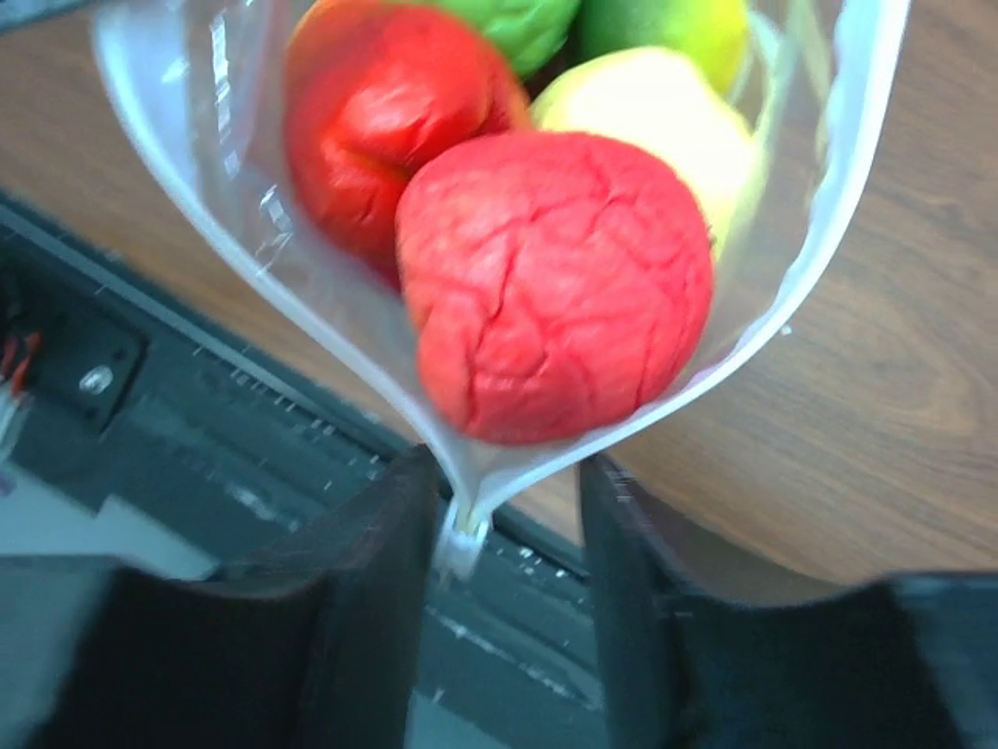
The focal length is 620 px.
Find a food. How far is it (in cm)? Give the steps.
Location: (683, 124)
Edges: (578, 67), (744, 187)
Size in the image = √((744 − 578)² + (187 − 67)²) = 205 px
True size ≈ 5.5 cm
Depth = focal length × true size ÷ size in the image = 620 × 5.5 ÷ 205 = 16.6 cm
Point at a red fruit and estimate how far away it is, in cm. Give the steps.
Location: (555, 264)
Edges: (409, 306), (709, 258)
Size in the image = √((709 − 409)² + (306 − 258)²) = 304 px
True size ≈ 5.7 cm
Depth = focal length × true size ÷ size in the image = 620 × 5.7 ÷ 304 = 11.6 cm
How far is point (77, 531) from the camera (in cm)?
37.9
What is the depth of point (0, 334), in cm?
35.2
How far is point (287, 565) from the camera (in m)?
0.076
